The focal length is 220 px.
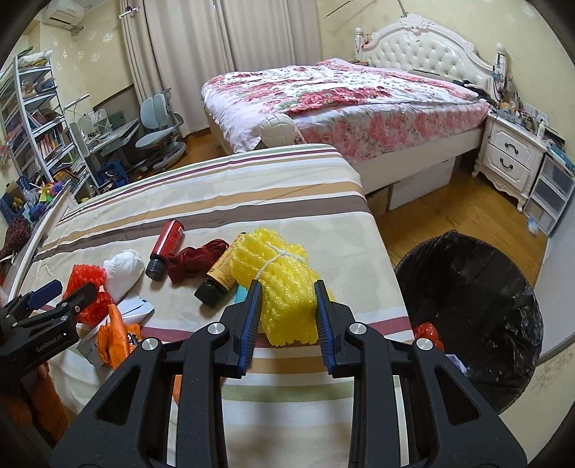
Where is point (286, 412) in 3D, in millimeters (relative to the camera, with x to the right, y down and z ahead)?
(-1, 114, 108)

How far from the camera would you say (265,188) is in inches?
11.12

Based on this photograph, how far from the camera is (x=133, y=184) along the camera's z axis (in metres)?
0.388

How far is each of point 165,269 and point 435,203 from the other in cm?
137.3

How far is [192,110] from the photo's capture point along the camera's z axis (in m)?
2.250

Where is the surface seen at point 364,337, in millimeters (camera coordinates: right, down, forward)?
(28, 38, 71)

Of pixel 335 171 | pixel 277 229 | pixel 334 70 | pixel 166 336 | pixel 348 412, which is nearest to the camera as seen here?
pixel 348 412

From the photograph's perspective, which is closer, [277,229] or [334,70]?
[277,229]

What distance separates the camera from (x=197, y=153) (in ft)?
6.788

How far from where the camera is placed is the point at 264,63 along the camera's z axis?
86.52 inches

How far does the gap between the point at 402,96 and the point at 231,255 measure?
0.941 metres

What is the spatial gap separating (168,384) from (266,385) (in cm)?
8.5

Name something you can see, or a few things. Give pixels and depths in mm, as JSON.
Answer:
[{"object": "striped bed", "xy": [223, 187], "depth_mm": 299}]

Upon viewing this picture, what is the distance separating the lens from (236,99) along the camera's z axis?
830 mm

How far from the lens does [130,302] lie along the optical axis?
0.557ft

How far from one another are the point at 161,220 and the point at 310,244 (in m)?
0.205

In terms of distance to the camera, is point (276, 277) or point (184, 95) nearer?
point (276, 277)

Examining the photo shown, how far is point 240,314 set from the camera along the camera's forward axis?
8.9cm
